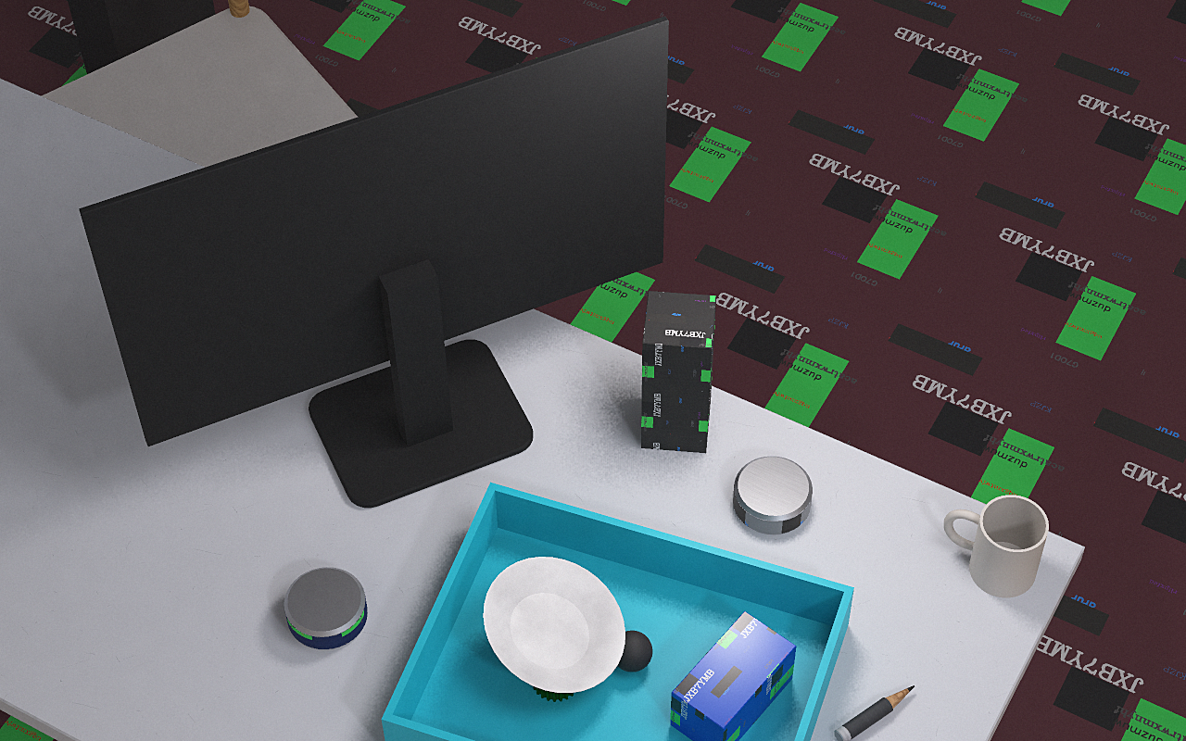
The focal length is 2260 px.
Q: Judge whether point (528, 599) lies more than 17 ft away from the camera.
A: no
Q: What distance separates the monitor seen at (391, 259) from the camera (feet)?
A: 7.5
Q: Could you work out the distance between the monitor seen at (391, 259) and the can seen at (772, 495) (feet)?
A: 1.6
Q: I'd like the distance from the camera to the plate seen at (554, 624). In feet, please.
A: 7.6
Q: If I drew a straight line from the plate seen at (554, 624) to the ball seen at (636, 652), how long would it be (feet)?
A: 0.3
Q: Along the viewing direction, how far away is the can seen at (772, 495) (feet)?
A: 8.0
